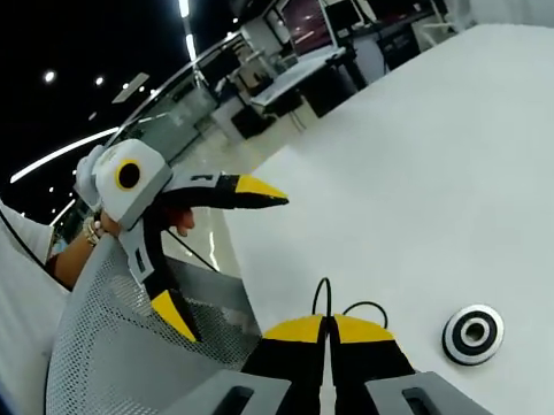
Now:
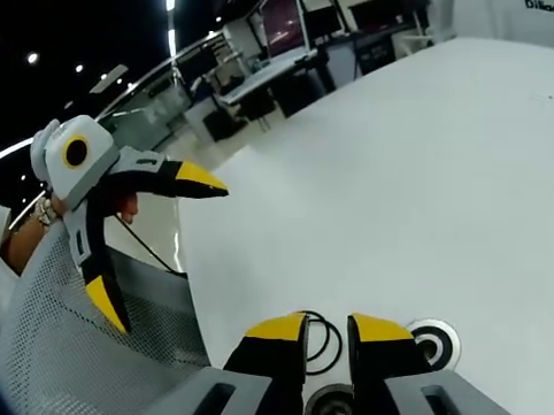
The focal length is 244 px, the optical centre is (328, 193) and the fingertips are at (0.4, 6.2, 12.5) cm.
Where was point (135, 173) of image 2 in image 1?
[190, 189]
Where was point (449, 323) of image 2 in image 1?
[495, 308]
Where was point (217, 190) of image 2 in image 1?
[278, 199]
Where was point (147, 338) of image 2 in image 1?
[212, 342]
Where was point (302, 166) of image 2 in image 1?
[347, 166]
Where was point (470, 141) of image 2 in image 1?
[505, 136]
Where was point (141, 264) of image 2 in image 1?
[196, 270]
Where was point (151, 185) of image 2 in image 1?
[208, 200]
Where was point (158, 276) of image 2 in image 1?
[215, 281]
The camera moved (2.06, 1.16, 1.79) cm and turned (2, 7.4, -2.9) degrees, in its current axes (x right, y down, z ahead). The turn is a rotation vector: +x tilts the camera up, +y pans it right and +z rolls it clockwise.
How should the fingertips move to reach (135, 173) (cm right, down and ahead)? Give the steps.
Match in image 1: (190, 189)
Lens distortion: too large to triangulate
Estimated depth ~ 16.7 cm
Right of the camera ~ -17.4 cm
Down from the camera ~ -1.8 cm
Offset = (right, down, depth) - fingertips = (-17.4, -1.8, 16.7) - (0.4, 6.2, 12.5) = (-17.8, -8.0, 4.2) cm
Would the fingertips close on that exact spot? no
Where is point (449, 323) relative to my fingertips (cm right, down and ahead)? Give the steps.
Match in image 1: (495, 308)
Lens distortion: too large to triangulate
Estimated depth ~ 13.2 cm
Right of the camera ~ 8.1 cm
Down from the camera ~ 8.8 cm
Offset = (right, down, depth) - fingertips = (8.1, 8.8, 13.2) - (0.4, 6.2, 12.5) = (7.7, 2.6, 0.7) cm
Would the fingertips close on that exact spot? no
